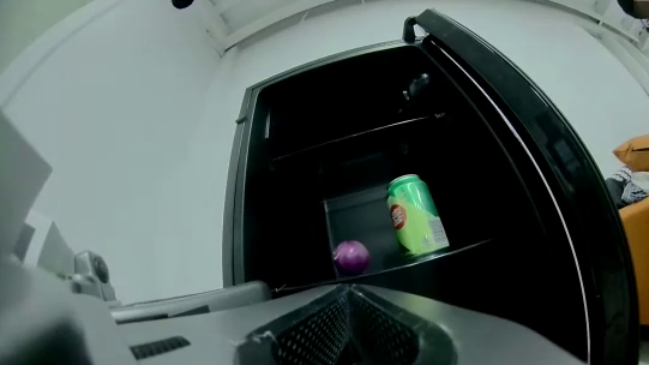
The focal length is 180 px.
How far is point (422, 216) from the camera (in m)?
0.22
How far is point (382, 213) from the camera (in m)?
0.48
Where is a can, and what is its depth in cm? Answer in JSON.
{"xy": [421, 234], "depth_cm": 21.2}
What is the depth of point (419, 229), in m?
0.21
